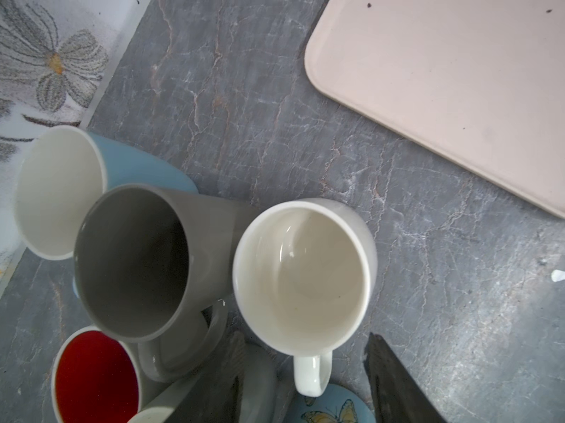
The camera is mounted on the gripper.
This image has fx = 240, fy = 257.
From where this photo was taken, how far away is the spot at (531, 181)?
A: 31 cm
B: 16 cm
B

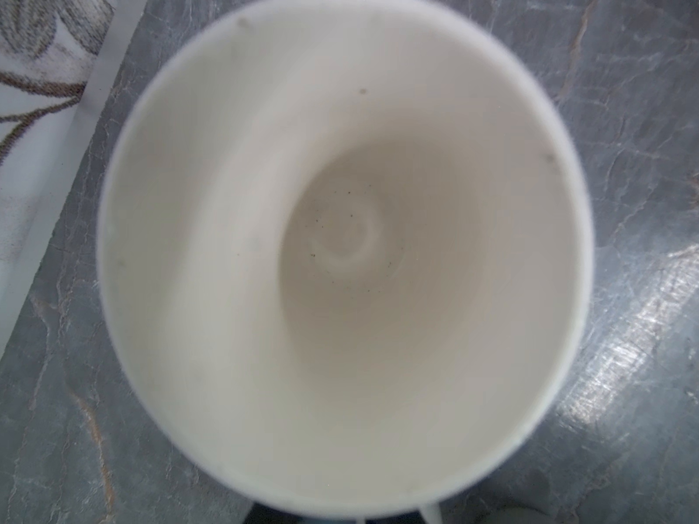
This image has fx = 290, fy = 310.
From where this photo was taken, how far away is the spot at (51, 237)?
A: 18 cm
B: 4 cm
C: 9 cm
A

